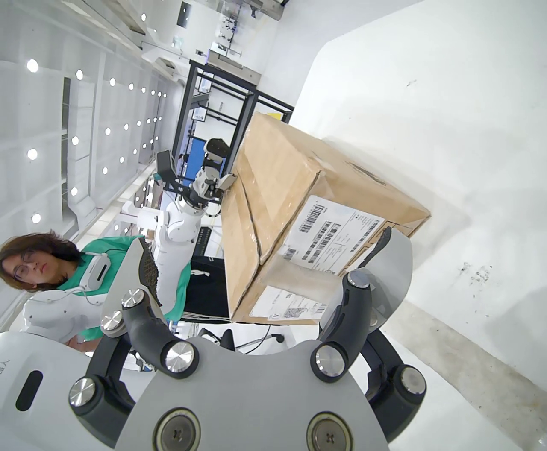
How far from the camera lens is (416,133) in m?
0.247

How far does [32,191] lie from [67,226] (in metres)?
1.320

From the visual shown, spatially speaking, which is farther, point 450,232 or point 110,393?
point 450,232

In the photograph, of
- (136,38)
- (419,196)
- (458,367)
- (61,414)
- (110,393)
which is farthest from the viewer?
(136,38)

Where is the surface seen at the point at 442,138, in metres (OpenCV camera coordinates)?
(0.212, -0.096, 0.216)

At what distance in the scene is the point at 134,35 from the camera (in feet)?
14.939

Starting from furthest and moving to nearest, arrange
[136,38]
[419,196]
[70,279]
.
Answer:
1. [136,38]
2. [70,279]
3. [419,196]

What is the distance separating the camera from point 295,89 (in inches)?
93.91

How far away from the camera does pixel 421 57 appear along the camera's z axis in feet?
0.816

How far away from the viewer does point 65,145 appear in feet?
12.893

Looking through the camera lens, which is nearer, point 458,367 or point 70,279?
point 458,367

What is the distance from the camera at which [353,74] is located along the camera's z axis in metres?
0.377

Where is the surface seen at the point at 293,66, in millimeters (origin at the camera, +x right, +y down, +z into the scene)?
(452, -2014, 2571)

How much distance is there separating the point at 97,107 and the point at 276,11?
13.516ft

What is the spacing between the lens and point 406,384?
6.3cm

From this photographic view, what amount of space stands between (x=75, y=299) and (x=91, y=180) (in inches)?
220.46

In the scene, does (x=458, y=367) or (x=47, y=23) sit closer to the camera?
(x=458, y=367)

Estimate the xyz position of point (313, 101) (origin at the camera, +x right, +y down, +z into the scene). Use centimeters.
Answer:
(13.9, -30.9, 51.4)

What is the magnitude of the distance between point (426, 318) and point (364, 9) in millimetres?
2240

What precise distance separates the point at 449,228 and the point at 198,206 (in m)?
0.467

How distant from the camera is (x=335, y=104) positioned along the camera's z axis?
1.386 ft

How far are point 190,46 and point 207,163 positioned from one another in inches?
233.69

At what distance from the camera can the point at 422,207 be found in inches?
8.58
